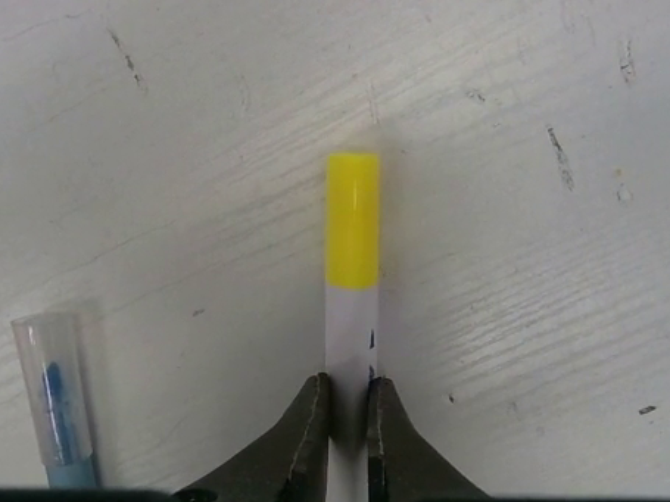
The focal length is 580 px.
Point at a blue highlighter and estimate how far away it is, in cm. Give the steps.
Position in the image: (44, 336)
Edges: (30, 406), (83, 398)
Size in pixels = sqrt((83 - 30)**2 + (406 - 398)**2) = 54 px
Actual size ~ 1.4 cm
Depth = focal length * actual size / size in pixels = 580 * 1.4 / 54 = 15.0 cm
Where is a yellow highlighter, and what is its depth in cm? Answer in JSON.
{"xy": [352, 228], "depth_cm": 13.2}
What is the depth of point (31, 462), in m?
0.159
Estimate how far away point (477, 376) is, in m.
0.150
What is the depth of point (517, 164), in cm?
13.7
